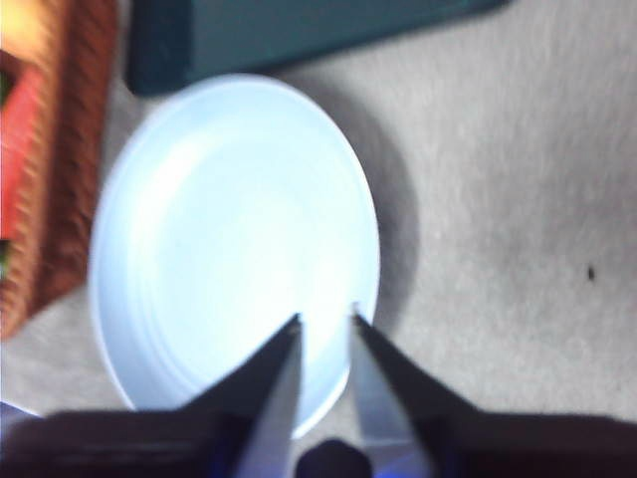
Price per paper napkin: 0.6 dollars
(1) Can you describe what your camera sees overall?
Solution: A pale plate with nothing on it lies on a grey, speckled surface, with the gripper's fingers at the bottom of the view. Part of a brown woven basket holding colourful items is on the left, and part of a dark tray-like object is at the top.
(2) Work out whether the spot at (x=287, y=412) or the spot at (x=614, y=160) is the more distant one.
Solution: The spot at (x=614, y=160).
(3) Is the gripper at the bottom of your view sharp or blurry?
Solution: The gripper looks blurry.
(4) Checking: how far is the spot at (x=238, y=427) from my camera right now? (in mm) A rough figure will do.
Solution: Roughly 66 millimeters.
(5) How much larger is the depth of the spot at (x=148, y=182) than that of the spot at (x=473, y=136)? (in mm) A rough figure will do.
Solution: Roughly 96 millimeters.
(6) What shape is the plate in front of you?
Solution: It is round, appearing as an oval from this angle.
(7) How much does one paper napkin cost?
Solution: 0.6 dollars
